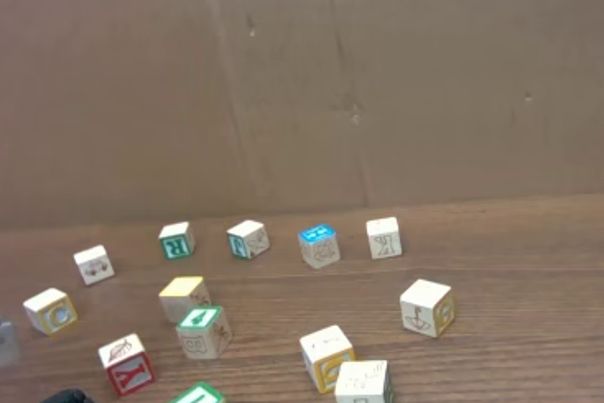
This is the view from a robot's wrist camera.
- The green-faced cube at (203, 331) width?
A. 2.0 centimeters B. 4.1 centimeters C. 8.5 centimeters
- B
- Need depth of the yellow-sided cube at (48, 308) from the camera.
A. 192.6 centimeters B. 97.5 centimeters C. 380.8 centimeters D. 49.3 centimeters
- D
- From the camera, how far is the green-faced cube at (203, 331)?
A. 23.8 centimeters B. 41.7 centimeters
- B
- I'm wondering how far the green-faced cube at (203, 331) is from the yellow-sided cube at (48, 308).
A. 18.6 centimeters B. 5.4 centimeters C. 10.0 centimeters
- A
